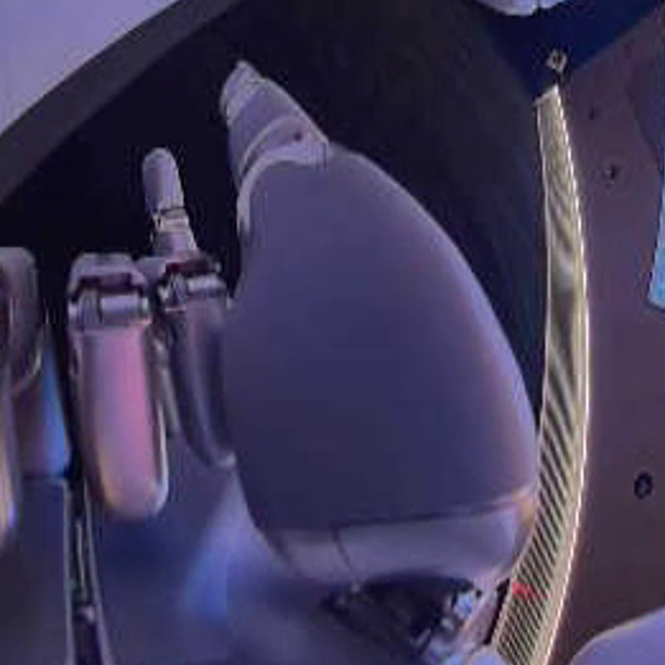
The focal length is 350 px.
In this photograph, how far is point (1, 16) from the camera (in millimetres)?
79

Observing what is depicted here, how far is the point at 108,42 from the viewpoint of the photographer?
0.187 m

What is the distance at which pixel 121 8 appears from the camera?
0.558 ft

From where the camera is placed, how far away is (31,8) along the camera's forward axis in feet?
0.312

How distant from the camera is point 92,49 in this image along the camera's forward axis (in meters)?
0.175

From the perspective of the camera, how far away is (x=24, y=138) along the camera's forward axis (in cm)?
17.9

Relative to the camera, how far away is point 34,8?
0.317 feet
